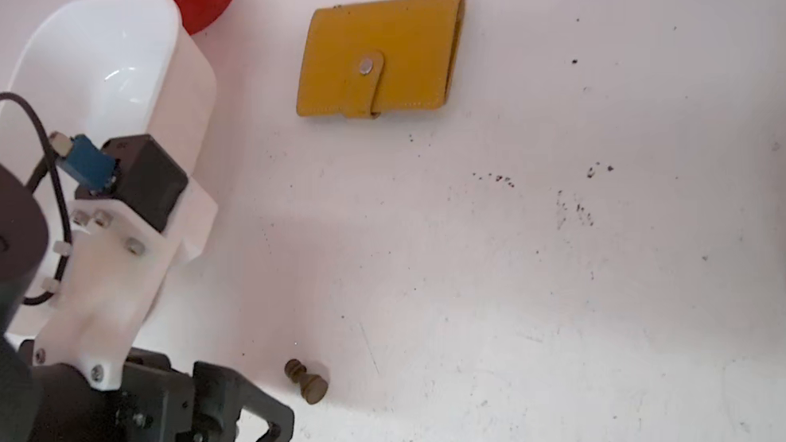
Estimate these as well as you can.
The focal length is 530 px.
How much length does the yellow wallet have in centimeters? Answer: 10.8cm
